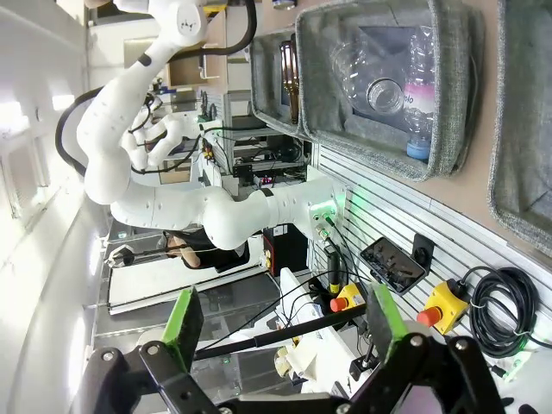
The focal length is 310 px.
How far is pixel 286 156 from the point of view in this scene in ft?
7.676

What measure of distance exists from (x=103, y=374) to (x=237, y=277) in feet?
12.649

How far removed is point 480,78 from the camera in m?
0.283

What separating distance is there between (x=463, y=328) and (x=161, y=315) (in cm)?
329.6

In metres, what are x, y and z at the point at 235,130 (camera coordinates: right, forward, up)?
(-0.289, 2.161, 0.594)

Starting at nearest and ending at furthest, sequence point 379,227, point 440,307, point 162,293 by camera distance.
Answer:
point 440,307, point 379,227, point 162,293

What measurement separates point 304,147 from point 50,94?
3382 millimetres

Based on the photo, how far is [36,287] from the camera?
2330mm

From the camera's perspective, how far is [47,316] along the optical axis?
92.03 inches

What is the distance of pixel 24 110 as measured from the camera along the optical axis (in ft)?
7.999

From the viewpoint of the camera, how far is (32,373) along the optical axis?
5.796 feet

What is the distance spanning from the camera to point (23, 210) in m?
2.373

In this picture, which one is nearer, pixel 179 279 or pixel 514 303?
pixel 514 303

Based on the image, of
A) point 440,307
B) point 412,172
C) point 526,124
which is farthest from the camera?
point 440,307

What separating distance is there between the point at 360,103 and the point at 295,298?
2.475ft

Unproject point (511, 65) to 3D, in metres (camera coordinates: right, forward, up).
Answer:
(0.205, 0.193, 0.129)

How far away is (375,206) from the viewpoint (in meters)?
0.765

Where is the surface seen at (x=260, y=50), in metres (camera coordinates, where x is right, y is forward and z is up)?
(-0.041, 0.747, 0.432)

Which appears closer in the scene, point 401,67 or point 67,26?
point 401,67

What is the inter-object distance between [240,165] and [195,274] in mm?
1798

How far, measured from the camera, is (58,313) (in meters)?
2.552

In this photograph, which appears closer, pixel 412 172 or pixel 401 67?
pixel 412 172

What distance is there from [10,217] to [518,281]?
3349mm
